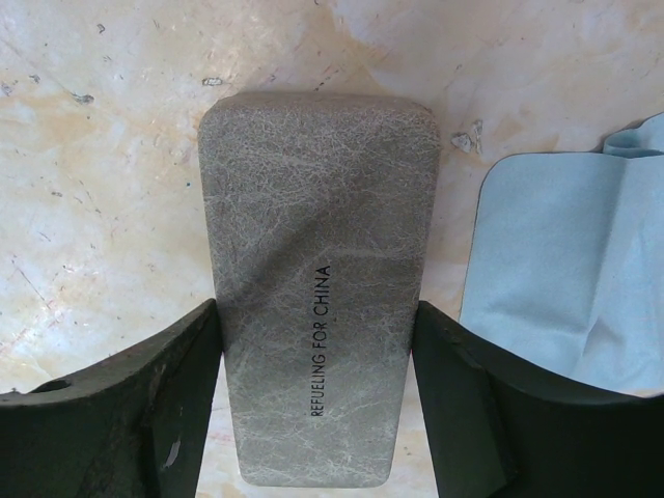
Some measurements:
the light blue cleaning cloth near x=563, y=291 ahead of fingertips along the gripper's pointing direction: 0.016 meters
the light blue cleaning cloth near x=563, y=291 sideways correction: right by 0.101 meters
